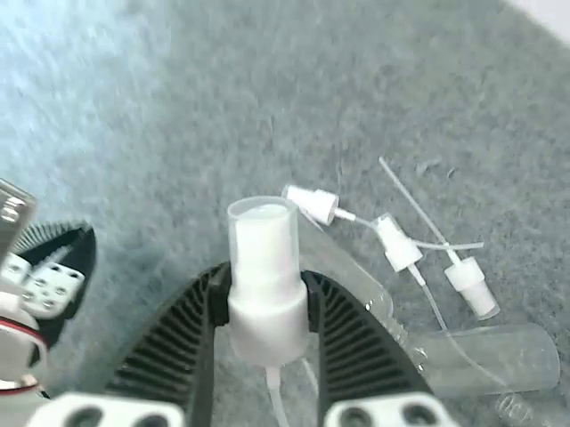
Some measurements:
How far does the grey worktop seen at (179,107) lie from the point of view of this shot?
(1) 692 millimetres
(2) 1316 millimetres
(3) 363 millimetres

3

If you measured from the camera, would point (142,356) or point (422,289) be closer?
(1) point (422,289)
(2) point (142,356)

2

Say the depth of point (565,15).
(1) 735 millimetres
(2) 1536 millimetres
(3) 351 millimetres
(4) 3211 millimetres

3

